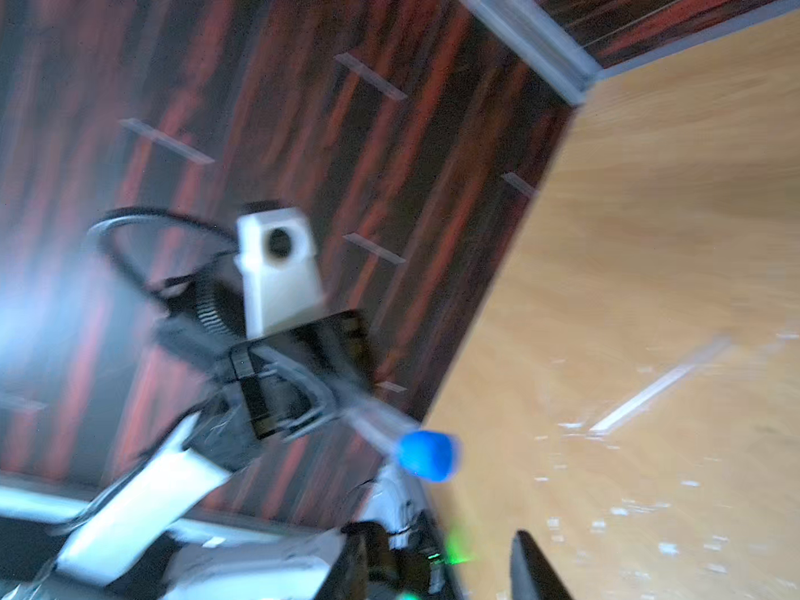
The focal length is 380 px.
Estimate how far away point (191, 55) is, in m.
0.558
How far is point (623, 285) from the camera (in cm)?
44.8
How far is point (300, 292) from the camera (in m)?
0.260
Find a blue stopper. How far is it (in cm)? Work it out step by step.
Pixel: (428, 454)
Opposite edges: (398, 449), (457, 461)
Span in pixels = √((457 - 398)² + (461 - 449)²) = 60 px
True span ≈ 2.3 cm
Distance = focal length · true span / span in pixels = 380 · 2.3 / 60 = 14.6 cm
